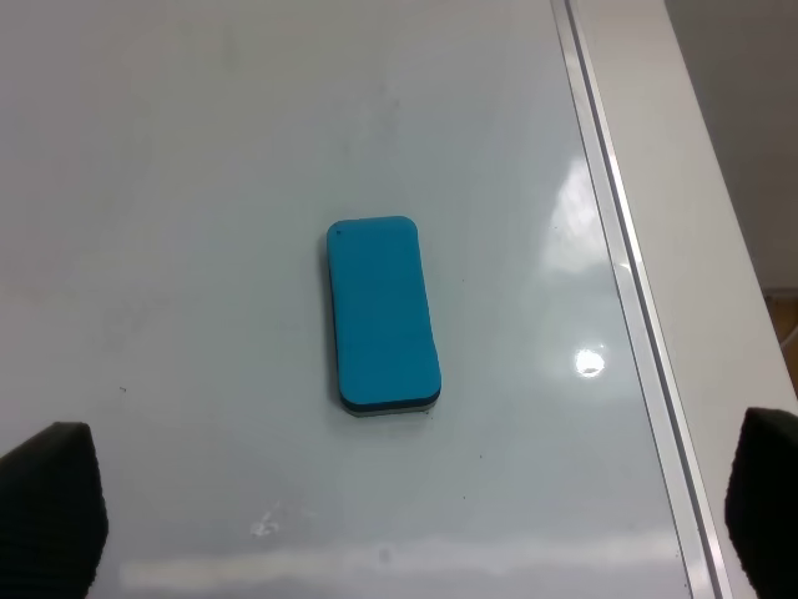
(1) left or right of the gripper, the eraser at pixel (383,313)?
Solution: left
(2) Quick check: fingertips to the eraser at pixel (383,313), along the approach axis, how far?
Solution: 29.5 cm
